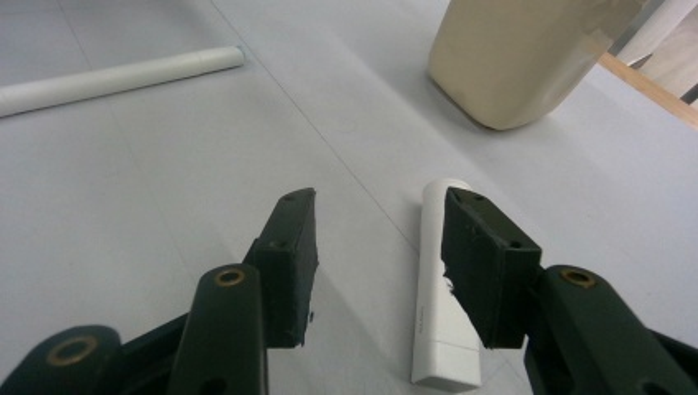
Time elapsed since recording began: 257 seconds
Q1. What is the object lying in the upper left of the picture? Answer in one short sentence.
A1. It is a long white tube or rod.

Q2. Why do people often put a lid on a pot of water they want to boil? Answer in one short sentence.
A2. The lid keeps heat in, so the water boils faster.

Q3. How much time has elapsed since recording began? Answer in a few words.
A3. 257 seconds

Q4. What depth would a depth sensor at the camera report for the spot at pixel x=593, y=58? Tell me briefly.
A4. It's roughly 20.4 centimeters from the lens.

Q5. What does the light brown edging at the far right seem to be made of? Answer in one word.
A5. Wood

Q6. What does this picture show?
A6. A black two-fingered gripper is over a pale surface with a slim white object between or beside its fingers, a white tube to the left and a beige container at the back.

